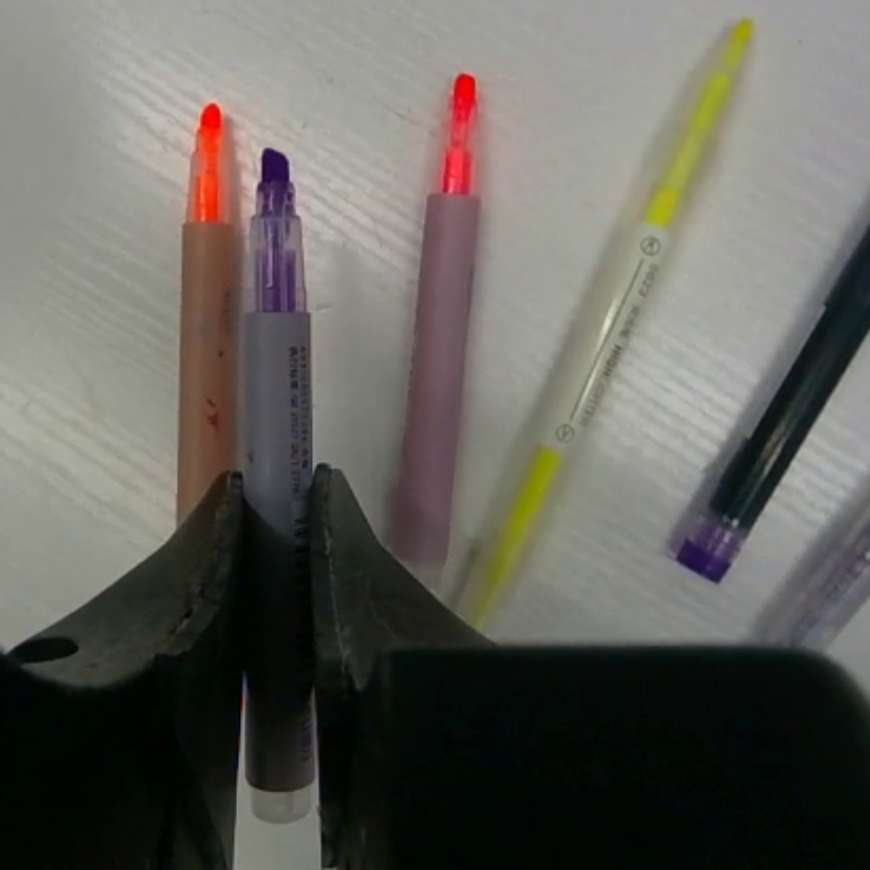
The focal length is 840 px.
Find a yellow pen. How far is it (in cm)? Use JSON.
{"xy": [630, 271], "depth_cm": 16.7}
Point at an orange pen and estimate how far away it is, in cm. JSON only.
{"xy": [207, 381], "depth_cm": 18.1}
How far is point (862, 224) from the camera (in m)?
0.16
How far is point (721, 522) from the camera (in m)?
0.16
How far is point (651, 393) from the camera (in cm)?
17.0
